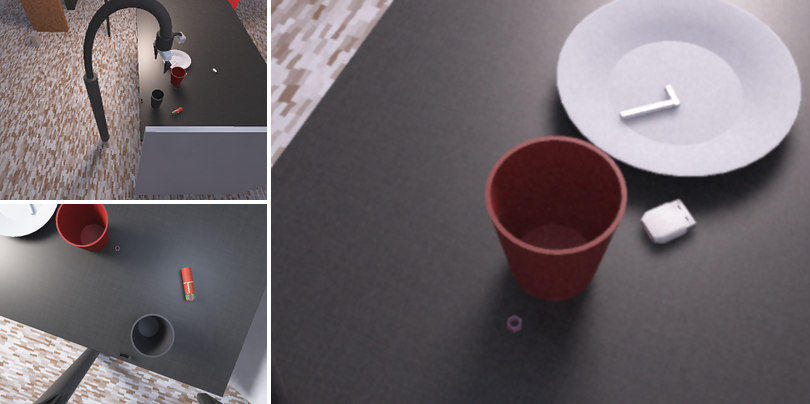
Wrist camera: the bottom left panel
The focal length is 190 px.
Query: Camera frame question: should the TCP go up or down to point at the nut?
Result: Up.
Query: how far in front of the tool tip is the battery, along the approach
Result: 27.2 cm.
Query: The nut, left or right of the fingertips, and how much?
Result: Left: 3.6 cm.
Query: Distance from the end of the fingers to the hex key, please.
Result: 44.6 cm.
Query: how do i move the hand so it points straight at the battery, left/right and up/down
Result: Right: 11.8 cm; up: 9.0 cm.
Query: How far apart are the fingertips and the bolt?
Result: 29.1 cm.
